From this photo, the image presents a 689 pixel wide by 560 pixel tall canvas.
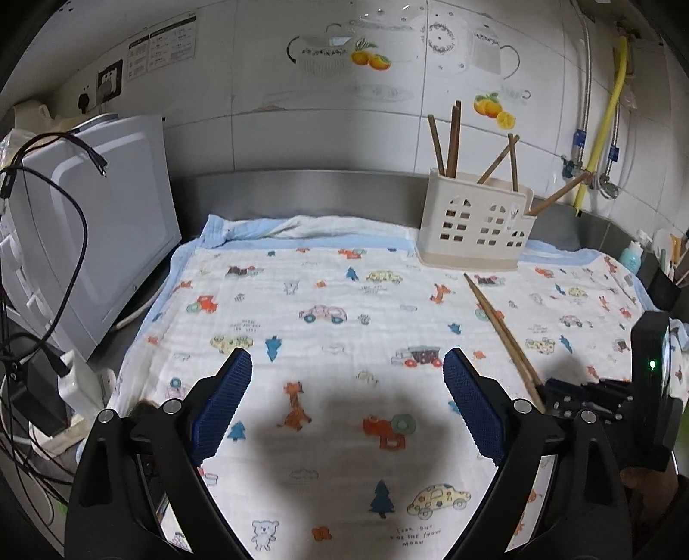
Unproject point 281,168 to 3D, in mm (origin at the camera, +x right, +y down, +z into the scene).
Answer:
(-116, -195, 432)

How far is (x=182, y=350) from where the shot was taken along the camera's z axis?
0.240 m

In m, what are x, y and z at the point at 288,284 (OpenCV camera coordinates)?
(-0.078, 0.008, 0.346)

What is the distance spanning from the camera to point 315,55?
319 millimetres

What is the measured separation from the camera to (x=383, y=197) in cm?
44.7

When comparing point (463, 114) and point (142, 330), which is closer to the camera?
point (142, 330)

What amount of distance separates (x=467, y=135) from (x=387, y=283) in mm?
321

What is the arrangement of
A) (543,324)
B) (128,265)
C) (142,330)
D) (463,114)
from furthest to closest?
(463,114) > (543,324) > (128,265) > (142,330)

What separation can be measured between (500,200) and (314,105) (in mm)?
332

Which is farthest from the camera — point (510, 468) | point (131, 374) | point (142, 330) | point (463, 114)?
point (463, 114)

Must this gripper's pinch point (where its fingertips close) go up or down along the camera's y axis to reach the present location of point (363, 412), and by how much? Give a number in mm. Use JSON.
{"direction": "down", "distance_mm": 80}

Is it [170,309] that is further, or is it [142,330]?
[170,309]

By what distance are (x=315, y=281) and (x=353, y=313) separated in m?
0.079

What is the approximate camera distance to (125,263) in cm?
26.9

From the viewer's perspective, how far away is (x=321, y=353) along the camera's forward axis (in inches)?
10.16

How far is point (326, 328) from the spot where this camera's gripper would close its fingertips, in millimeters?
159

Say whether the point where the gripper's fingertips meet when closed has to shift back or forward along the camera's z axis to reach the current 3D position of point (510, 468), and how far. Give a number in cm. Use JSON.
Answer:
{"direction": "back", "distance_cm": 8.6}

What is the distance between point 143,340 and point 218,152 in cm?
35.2

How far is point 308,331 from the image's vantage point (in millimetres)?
282

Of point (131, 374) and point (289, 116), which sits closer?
point (131, 374)

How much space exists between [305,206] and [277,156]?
0.354ft

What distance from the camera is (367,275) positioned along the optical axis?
37.3cm

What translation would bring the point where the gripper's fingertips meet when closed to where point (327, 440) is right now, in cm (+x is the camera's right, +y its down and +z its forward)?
(-1.6, 9.5, 5.4)

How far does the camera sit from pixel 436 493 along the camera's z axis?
14.5 cm

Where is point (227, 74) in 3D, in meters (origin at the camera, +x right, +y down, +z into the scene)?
(-0.207, -0.352, 0.321)

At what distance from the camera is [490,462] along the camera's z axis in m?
0.161

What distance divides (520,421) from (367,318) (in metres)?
0.245
